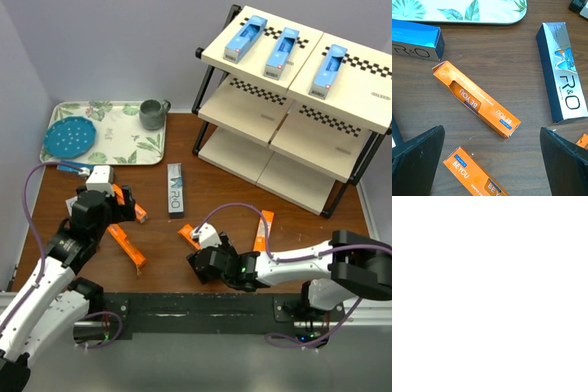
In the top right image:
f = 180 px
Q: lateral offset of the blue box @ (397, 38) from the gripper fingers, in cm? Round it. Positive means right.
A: -16
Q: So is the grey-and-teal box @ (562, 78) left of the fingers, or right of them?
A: right
